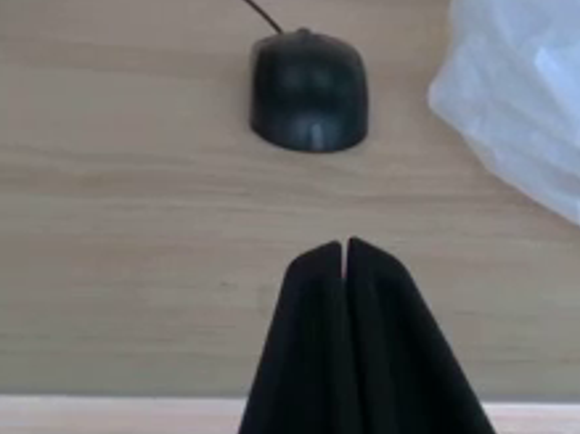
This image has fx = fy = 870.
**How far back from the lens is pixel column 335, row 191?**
Roughly 34.0 cm.

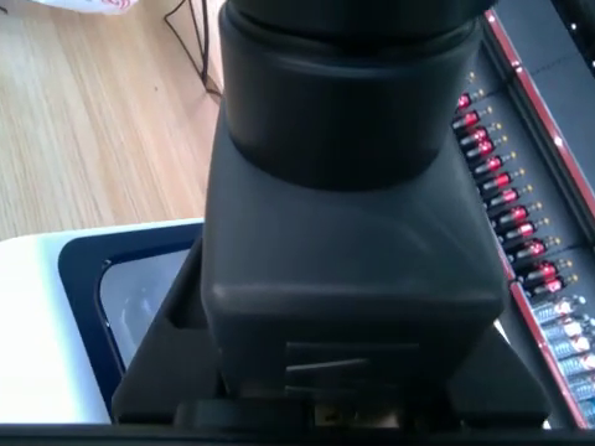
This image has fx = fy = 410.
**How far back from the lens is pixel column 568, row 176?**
Roughly 177.2 cm.

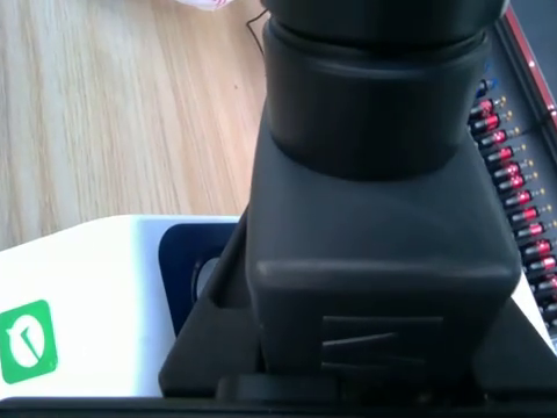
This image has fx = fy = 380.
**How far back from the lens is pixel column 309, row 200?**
Roughly 6.1 cm.

